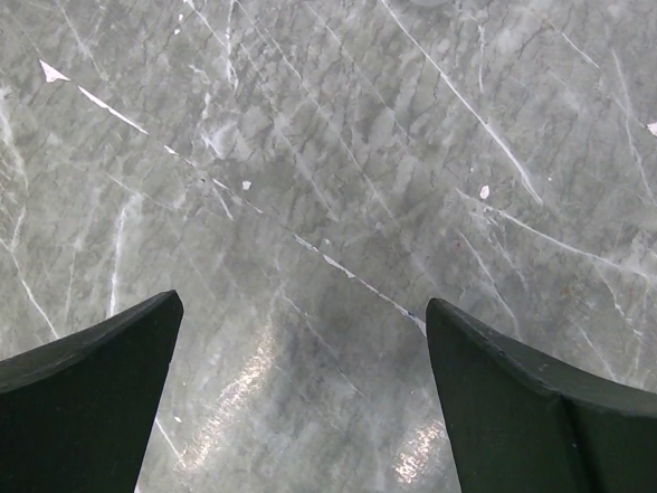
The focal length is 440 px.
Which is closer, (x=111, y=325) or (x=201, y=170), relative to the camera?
(x=111, y=325)

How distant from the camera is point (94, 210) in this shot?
272mm

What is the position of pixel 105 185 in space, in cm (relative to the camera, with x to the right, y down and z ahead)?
(-14.2, -3.9, 27.4)

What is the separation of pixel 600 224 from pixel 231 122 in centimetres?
22.7

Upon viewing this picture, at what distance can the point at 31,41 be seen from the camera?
0.299 meters

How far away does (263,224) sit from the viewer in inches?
10.35

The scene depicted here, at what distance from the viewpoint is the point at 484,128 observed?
0.265 m

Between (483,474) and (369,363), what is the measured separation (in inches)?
5.53

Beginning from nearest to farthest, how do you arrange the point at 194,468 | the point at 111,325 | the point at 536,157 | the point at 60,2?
the point at 111,325 < the point at 194,468 < the point at 536,157 < the point at 60,2

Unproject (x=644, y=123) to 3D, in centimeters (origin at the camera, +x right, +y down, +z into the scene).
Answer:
(18.5, -7.2, 25.9)

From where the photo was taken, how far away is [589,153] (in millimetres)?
258

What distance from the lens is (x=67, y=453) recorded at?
0.082m

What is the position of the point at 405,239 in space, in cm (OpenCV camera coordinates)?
(4.4, -0.4, 25.5)

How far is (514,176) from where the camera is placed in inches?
10.16

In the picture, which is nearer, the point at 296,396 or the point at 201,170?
the point at 296,396

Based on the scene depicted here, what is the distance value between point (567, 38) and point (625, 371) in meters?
0.199

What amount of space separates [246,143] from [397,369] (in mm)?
163

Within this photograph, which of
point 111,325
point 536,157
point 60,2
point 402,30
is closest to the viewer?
point 111,325

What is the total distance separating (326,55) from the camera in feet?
0.922

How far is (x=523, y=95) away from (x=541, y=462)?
243 millimetres

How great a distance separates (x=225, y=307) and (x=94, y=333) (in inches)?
6.09

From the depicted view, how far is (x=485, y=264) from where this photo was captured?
9.83 inches

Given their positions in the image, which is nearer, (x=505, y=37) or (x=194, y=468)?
(x=194, y=468)
